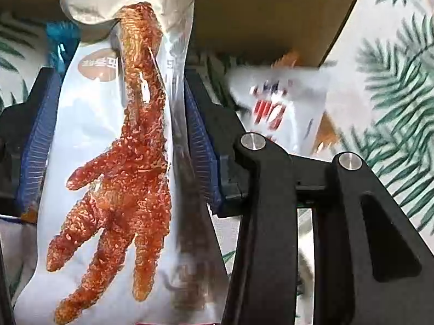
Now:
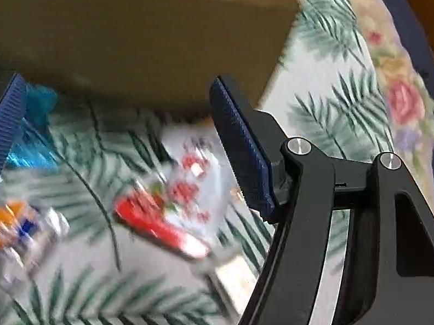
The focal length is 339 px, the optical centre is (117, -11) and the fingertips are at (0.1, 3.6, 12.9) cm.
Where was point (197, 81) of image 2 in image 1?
[267, 12]
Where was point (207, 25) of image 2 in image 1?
out of view
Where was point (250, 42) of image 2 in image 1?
out of view
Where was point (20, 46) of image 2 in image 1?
out of view
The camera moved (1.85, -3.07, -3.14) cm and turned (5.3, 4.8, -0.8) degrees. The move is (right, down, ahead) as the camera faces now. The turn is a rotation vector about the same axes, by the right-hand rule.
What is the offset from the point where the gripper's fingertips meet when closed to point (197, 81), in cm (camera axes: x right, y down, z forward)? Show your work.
Match in image 1: (267, 12)
Lens distortion: too large to triangulate
Estimated depth ≈ 21.7 cm
Right of the camera ≈ 5.4 cm
Down from the camera ≈ 6.2 cm
From the fingertips = (right, down, depth) − fingertips = (5.4, 6.2, 21.7) − (0.1, 3.6, 12.9) = (5.3, 2.6, 8.8) cm
Between the fingers? no
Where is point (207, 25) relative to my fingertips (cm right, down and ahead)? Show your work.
Match in image 1: out of view, so can't triangulate
Estimated depth ≈ 18.5 cm
Right of the camera ≈ 5.1 cm
Down from the camera ≈ 2.0 cm
From the fingertips = (right, down, depth) − fingertips = (5.1, 2.0, 18.5) − (0.1, 3.6, 12.9) = (5.0, -1.6, 5.6) cm
Between the fingers? no
